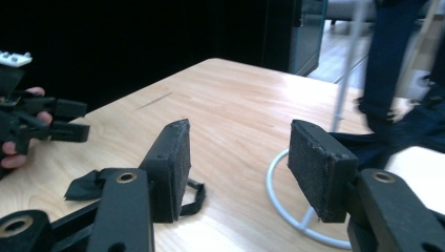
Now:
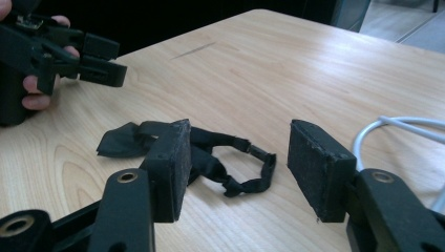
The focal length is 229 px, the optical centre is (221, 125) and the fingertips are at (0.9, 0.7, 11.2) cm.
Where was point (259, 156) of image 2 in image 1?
[193, 186]
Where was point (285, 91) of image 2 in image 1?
[224, 131]
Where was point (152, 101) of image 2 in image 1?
[115, 150]
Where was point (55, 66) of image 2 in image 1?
[29, 133]
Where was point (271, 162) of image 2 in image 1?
[200, 190]
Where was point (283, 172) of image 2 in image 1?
[213, 197]
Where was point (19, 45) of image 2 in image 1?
[1, 121]
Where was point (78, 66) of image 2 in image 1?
[48, 131]
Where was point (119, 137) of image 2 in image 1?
[83, 183]
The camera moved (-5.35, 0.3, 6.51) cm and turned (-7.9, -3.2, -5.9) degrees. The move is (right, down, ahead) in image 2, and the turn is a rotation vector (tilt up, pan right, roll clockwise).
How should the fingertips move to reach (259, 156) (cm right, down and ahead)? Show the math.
In image 1: (193, 186)
Lens distortion: small
Corrected for the turn = (193, 186) rotated by (7.9, 3.2, 5.9) degrees = (202, 151)
Shift in x = 202 - 259 = -57 px
Pixels from centre = 202 - 221 = -19 px
Depth = (focal length * move right - pixels from centre * move ahead) / shift = (229 * (-5.35) - (-19) * 6.51) / (-57) = (-1225.15 - (-123.69)) / (-57) = -1101.46 / (-57) = 19.3 cm
Right of the camera = (x - centre x) * depth / focal length = (259 - 221) * 19.3 / 229 = 3.2 cm
Down from the camera = (y - centre y) * depth / focal length = (156 - 125) * 19.3 / 229 = 2.6 cm
From the fingertips = (right, down, depth) - fingertips = (3.2, 2.6, 19.3) - (0.9, 0.7, 11.2) = (2.3, 1.9, 8.1) cm
If I closed now, would that point be between the fingertips? no
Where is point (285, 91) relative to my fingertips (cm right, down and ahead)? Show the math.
In image 1: (224, 131)
Lens distortion: small
Corrected for the turn = (224, 131) rotated by (7.9, 3.2, 5.9) degrees = (238, 100)
Shift in x = 238 - 285 = -47 px
Pixels from centre = 238 - 221 = 17 px
Depth = (focal length * move right - pixels from centre * move ahead) / shift = (229 * (-5.35) - 17 * 6.51) / (-47) = (-1225.15 - 110.67) / (-47) = -1335.82 / (-47) = 28.4 cm
Right of the camera = (x - centre x) * depth / focal length = (285 - 221) * 28.4 / 229 = 7.9 cm
Down from the camera = (y - centre y) * depth / focal length = (91 - 125) * 28.4 / 229 = -4.2 cm
From the fingertips = (right, down, depth) - fingertips = (7.9, -4.2, 28.4) - (0.9, 0.7, 11.2) = (7.0, -4.9, 17.2) cm
If I closed now, would that point be between the fingertips? no
